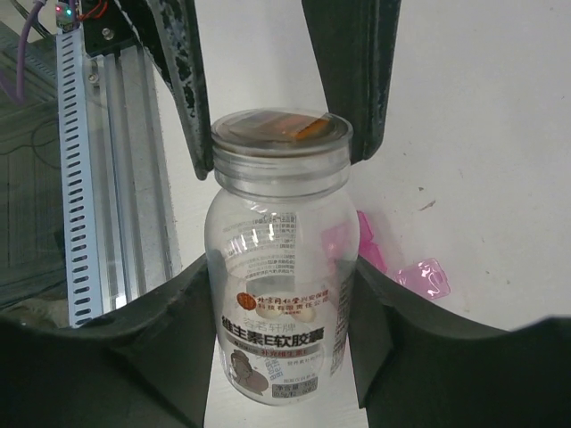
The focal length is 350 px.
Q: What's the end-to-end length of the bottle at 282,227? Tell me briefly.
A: The object referred to as the bottle at 282,227 is roughly 3.8 inches long.
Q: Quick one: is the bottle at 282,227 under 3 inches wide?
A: Yes
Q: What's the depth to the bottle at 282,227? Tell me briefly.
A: In camera coordinates, the bottle at 282,227 has a depth of 3.8 inches.
